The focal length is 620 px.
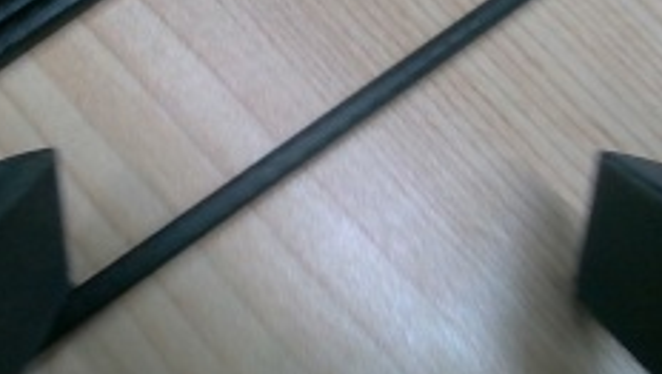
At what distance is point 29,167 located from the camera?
7.8cm

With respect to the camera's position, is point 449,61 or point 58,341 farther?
point 449,61

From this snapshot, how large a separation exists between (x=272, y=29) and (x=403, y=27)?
25 mm

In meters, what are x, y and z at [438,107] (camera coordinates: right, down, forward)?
(0.019, -0.014, 0.112)

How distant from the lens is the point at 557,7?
0.395 ft

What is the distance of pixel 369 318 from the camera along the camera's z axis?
10.0cm

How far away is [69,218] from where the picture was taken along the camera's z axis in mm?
99

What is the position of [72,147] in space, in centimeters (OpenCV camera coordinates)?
(-4.5, -0.7, 10.3)

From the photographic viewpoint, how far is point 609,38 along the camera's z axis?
11.9 cm

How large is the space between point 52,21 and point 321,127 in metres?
0.053

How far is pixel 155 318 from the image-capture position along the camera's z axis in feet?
0.316

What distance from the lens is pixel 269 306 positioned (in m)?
0.099

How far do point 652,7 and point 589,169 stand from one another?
0.037 meters

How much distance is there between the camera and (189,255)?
0.100 meters

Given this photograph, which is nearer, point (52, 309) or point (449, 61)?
point (52, 309)

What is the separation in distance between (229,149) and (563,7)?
0.227 ft
